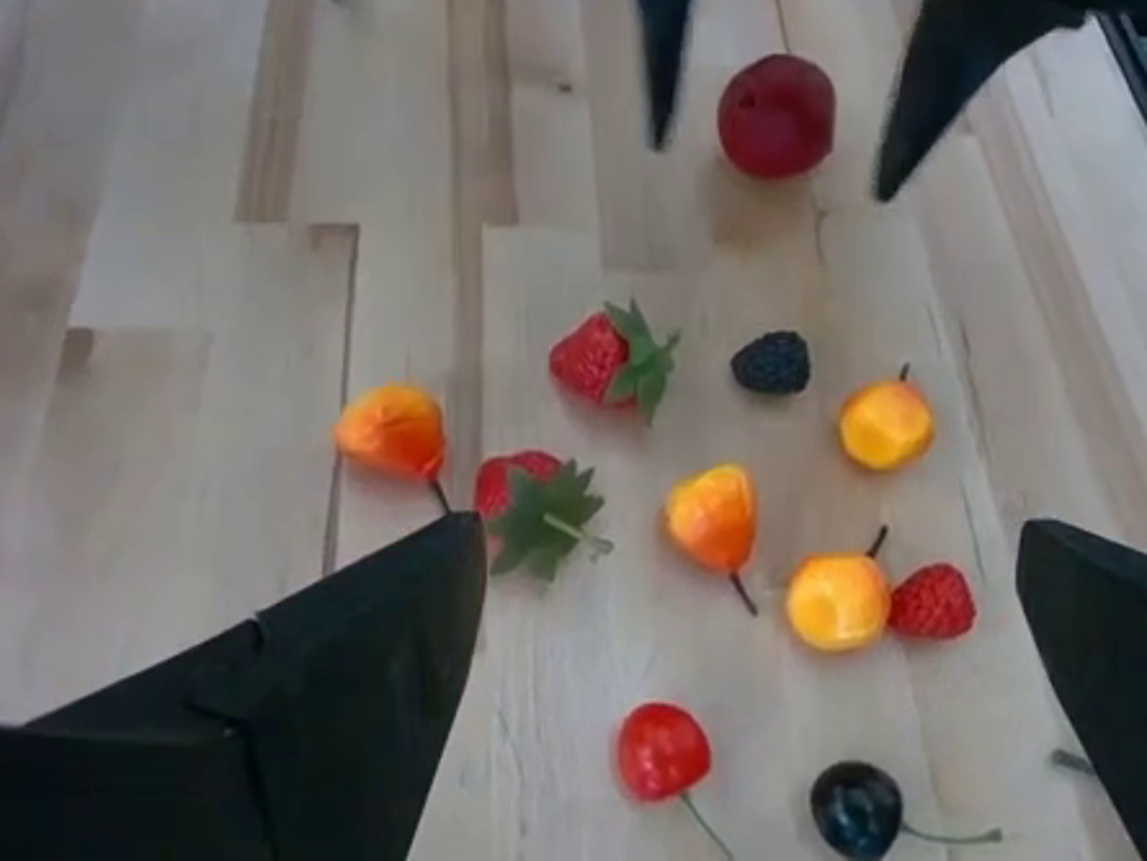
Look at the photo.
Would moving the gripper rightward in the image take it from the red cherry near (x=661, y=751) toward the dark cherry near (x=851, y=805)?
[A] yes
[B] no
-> A
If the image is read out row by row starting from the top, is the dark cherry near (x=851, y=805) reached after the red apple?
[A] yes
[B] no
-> A
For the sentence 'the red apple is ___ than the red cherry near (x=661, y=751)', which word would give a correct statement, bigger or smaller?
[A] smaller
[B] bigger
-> B
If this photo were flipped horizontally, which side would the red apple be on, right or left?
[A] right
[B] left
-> B
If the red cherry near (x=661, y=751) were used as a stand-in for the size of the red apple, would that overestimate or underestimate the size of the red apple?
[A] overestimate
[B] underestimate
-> B
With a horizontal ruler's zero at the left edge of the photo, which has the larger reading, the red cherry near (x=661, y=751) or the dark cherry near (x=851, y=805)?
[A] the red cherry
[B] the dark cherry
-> B
